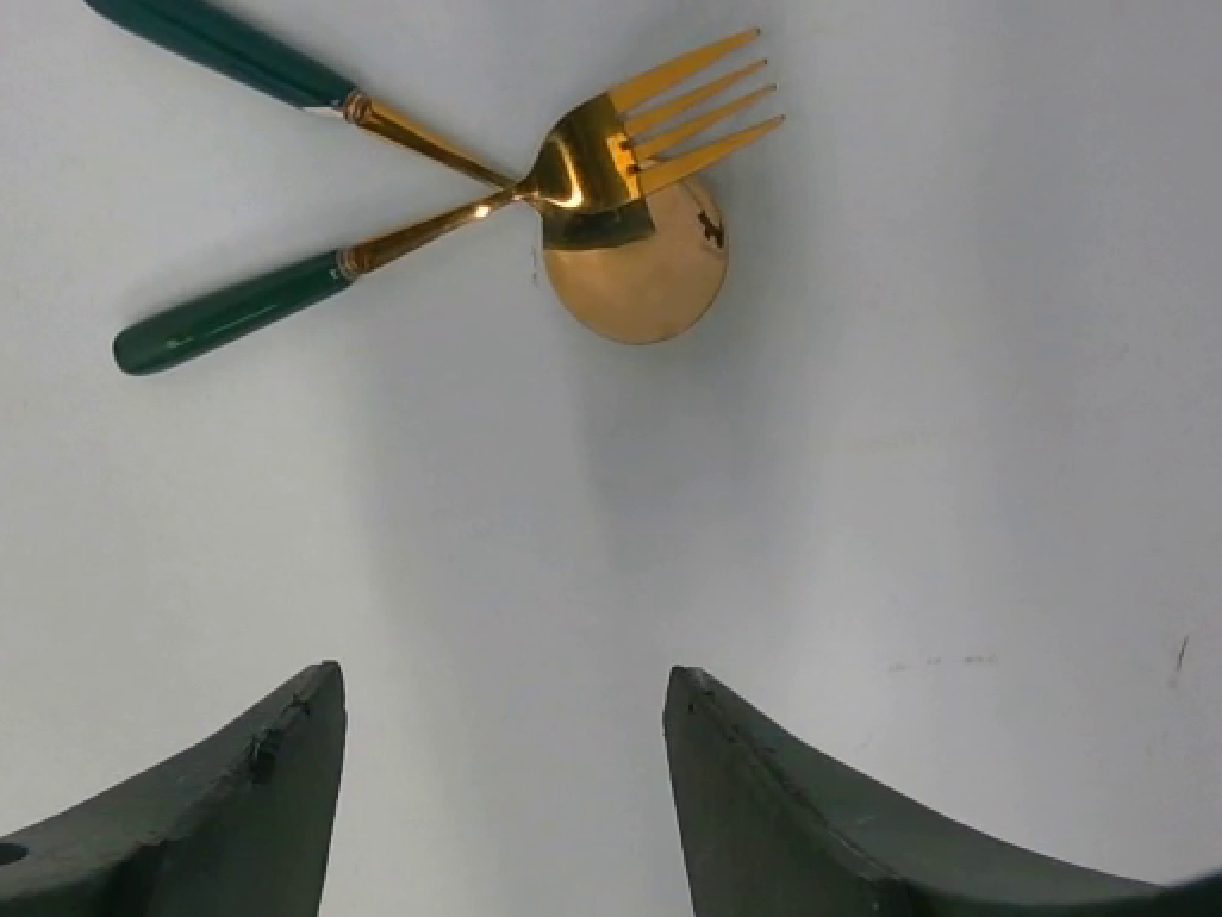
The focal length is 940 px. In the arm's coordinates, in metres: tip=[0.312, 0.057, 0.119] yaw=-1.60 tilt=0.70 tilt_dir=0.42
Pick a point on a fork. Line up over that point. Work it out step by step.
Fork: pixel (663, 122)
Going straight down, the gripper lands at: (644, 541)
Offset right in the picture ≈ 0.004 m
Offset up in the picture ≈ 0.098 m
Picture right, in the arm's axes = (cos(yaw), sin(yaw)) = (cos(-1.60), sin(-1.60)) = (-0.029, -1.000)
Picture up, in the arm's axes = (-sin(yaw), cos(yaw)) = (1.000, -0.029)
Move = offset right × picture right + offset up × picture up = 0.004 × (-0.029, -1.000) + 0.098 × (1.000, -0.029) = (0.098, -0.007) m
Goal = tip + move = (0.312, 0.057) + (0.098, -0.007) = (0.410, 0.050) m
Length of the move = √(0.098² + (-0.007)²) = 0.098 m
Lined up to begin with (within 0.02 m)? 0.098 ≥ 0.02, so no
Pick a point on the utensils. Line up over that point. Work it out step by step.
Utensils: pixel (525, 196)
Going straight down, the gripper lands at: (644, 541)
Offset right in the picture ≈ -0.029 m
Offset up in the picture ≈ 0.085 m
Picture right, in the arm's axes = (cos(yaw), sin(yaw)) = (cos(-1.60), sin(-1.60)) = (-0.029, -1.000)
Picture up, in the arm's axes = (-sin(yaw), cos(yaw)) = (1.000, -0.029)
Move = offset right × picture right + offset up × picture up = -0.029 × (-0.029, -1.000) + 0.085 × (1.000, -0.029) = (0.086, 0.027) m
Goal = tip + move = (0.312, 0.057) + (0.086, 0.027) = (0.398, 0.084) m
Length of the move = √(0.086² + 0.027²) = 0.090 m
Lined up to begin with (within 0.02 m)? 0.090 ≥ 0.02, so no
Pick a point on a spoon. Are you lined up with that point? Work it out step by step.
Spoon: pixel (639, 282)
Going straight down, the gripper lands at: (644, 541)
Offset right in the picture ≈ 0.001 m
Offset up in the picture ≈ 0.064 m
Picture right, in the arm's axes = (cos(yaw), sin(yaw)) = (cos(-1.60), sin(-1.60)) = (-0.029, -1.000)
Picture up, in the arm's axes = (-sin(yaw), cos(yaw)) = (1.000, -0.029)
Move = offset right × picture right + offset up × picture up = 0.001 × (-0.029, -1.000) + 0.064 × (1.000, -0.029) = (0.064, -0.003) m
Goal = tip + move = (0.312, 0.057) + (0.064, -0.003) = (0.376, 0.054) m
Length of the move = √(0.064² + (-0.003)²) = 0.064 m
Lined up (within 0.02 m)? 0.064 ≥ 0.02, so no
